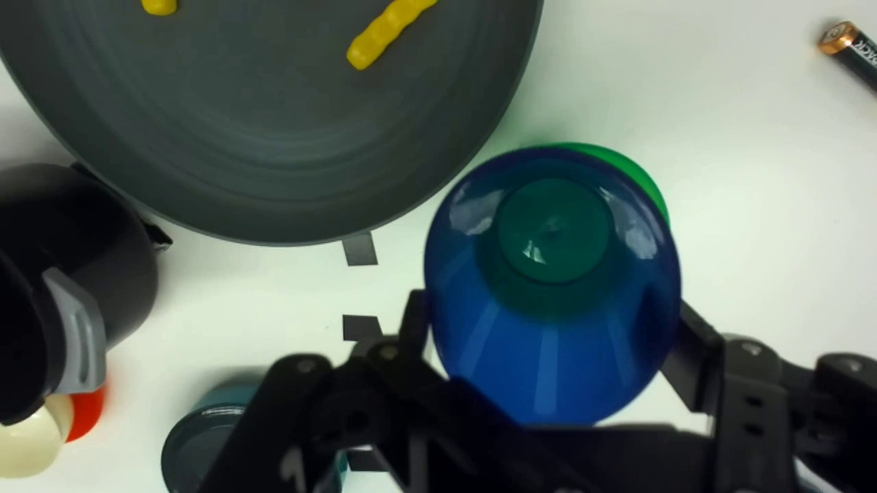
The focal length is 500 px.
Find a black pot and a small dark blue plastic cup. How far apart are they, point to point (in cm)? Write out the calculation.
Black pot: at (77, 245), depth ≈ 23.5 cm
Small dark blue plastic cup: at (543, 320), depth ≈ 15.8 cm
Difference in the image plane ≈ 20.3 cm
Depth difference = 23.5 − 15.8 = 7.7 cm
Straight-line distance = √(difference in the image plane² + depth difference²) = √(20.3² + 7.7²) = 21.7 cm
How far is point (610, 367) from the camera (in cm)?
14.9
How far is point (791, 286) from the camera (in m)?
0.277
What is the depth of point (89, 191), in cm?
26.4
